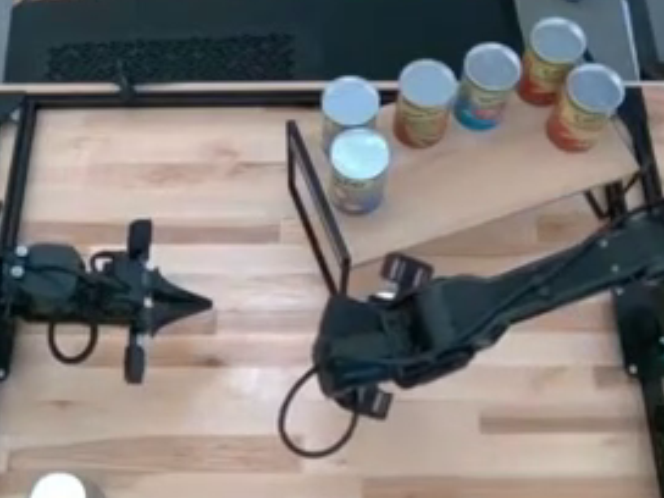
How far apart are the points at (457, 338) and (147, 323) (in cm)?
36.7
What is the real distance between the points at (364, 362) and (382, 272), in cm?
16.3
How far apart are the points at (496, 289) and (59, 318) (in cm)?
47.8
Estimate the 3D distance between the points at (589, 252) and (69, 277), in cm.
50.2
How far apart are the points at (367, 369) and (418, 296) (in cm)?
8.8
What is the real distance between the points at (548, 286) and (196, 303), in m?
0.416
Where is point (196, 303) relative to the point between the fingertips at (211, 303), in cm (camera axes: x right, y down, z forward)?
-1.6, -0.2, -1.3
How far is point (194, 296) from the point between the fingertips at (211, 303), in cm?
2.4
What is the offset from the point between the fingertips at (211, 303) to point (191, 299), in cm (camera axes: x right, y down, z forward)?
-2.1, -0.7, -1.3
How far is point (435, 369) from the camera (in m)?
0.697
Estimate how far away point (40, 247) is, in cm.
80.1
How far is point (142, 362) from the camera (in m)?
0.847
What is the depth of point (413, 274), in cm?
86.4
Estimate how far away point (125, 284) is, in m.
0.825
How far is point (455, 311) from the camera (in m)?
0.689
